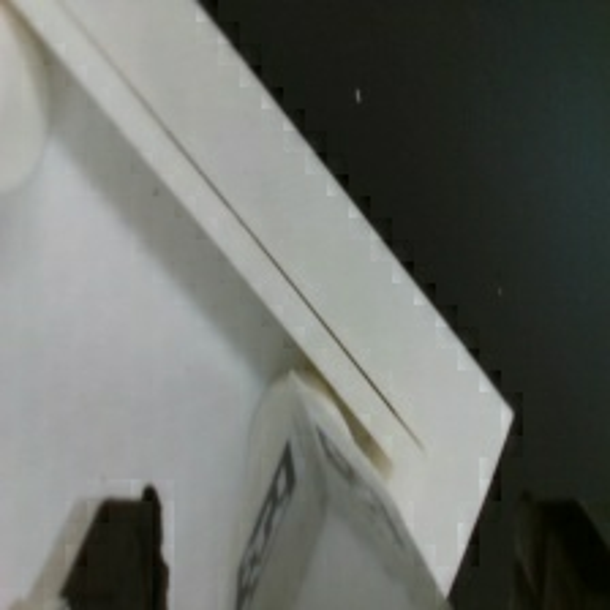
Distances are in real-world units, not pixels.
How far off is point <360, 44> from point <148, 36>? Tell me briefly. 6.9 centimeters
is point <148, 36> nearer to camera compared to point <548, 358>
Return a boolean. true
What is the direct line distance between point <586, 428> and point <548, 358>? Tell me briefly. It comes to 2.2 centimeters.
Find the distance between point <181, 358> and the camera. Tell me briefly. Point <181, 358> sits about 13.9 centimeters away.
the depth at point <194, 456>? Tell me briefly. The camera is 14.1 centimeters from point <194, 456>.
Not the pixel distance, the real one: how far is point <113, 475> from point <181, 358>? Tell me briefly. roughly 3.0 centimeters
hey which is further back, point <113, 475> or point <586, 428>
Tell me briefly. point <586, 428>
